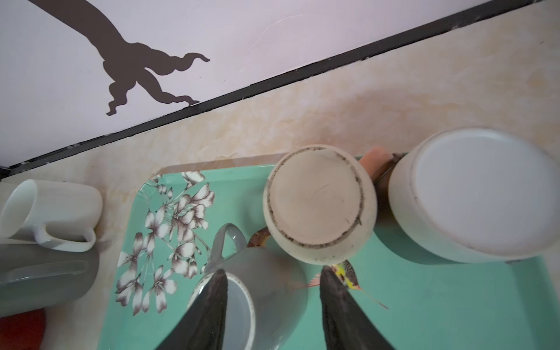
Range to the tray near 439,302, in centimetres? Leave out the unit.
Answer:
17.3
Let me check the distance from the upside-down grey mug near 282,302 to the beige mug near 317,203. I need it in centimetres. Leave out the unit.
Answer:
8.2
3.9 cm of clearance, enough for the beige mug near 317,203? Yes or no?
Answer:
no
